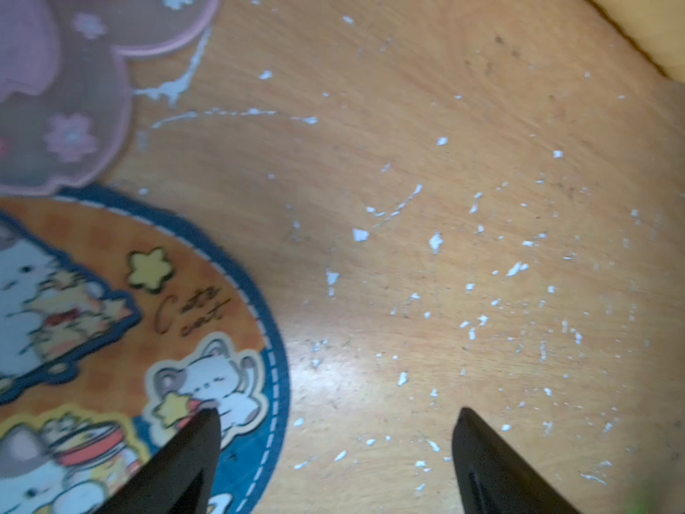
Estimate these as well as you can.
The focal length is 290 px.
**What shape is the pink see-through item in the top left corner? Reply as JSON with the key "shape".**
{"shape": "flower"}

**Could you estimate how far the cat coaster at x=43, y=312 is from the camera? Give it in mm. Number only.**
98

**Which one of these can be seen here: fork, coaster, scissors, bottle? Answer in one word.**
Coaster

**how far is the pink blossom coaster at x=20, y=89 from the cat coaster at x=43, y=312 in real life
Give it in mm. Number only.**
72

**Which sits closer to the camera, the table at x=487, y=222 or pixel x=207, y=331, in this frame?**
pixel x=207, y=331

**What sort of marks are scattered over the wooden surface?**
Small white flecks and a few pale scratches are scattered over it.

**Determine whether pixel x=309, y=411 is positioned at a distance of less than 71 millimeters from the camera.**
no

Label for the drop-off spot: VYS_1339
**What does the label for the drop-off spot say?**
The drop-off spot's label is VYS_1339.

